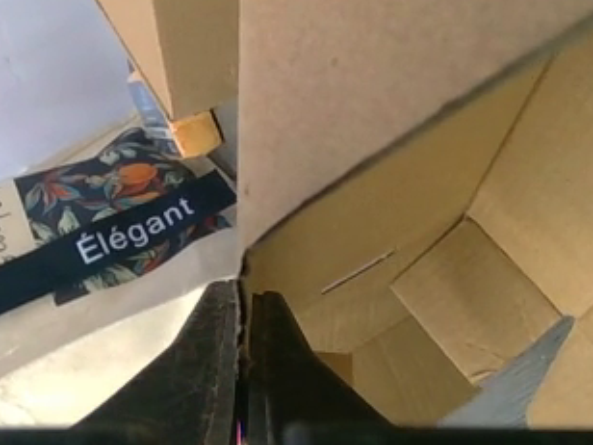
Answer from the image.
The camera sees point (505, 322) at a depth of 0.261 m.
Point (528, 251) is at a depth of 0.254 m.
From point (135, 207) to point (230, 26) it is 0.244 m.
